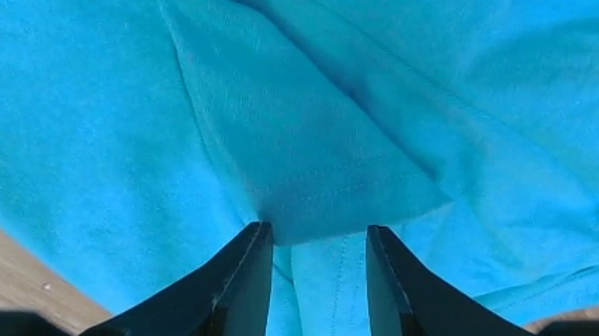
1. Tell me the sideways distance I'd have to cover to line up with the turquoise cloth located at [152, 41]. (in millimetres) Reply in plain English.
Compared with the fingertips, the turquoise cloth located at [152, 41] sits off to the side by 43 mm left.
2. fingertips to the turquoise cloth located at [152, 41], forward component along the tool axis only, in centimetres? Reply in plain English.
The turquoise cloth located at [152, 41] lies ahead of the gripper tips, along the gripper axis, by 3.7 cm.
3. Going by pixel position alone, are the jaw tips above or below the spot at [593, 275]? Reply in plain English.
The jaw tips appear above the spot at [593, 275] in the picture.
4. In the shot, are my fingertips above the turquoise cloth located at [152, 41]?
No.
